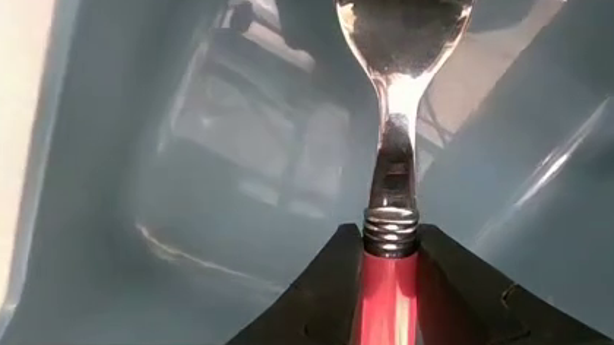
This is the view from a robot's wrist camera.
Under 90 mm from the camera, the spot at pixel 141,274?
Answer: no
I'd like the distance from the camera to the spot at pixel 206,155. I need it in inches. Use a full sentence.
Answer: From where the picture was taken, the spot at pixel 206,155 is about 6.0 in away.
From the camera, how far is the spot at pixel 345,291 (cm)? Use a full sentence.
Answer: From the lens, the spot at pixel 345,291 is about 7.4 cm away.
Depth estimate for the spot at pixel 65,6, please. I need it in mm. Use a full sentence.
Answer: The camera sees the spot at pixel 65,6 at a depth of 128 mm.
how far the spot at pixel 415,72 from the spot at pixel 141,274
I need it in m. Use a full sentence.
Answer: A string stretched from the spot at pixel 415,72 to the spot at pixel 141,274 would measure 0.138 m.
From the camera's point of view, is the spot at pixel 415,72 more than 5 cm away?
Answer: yes
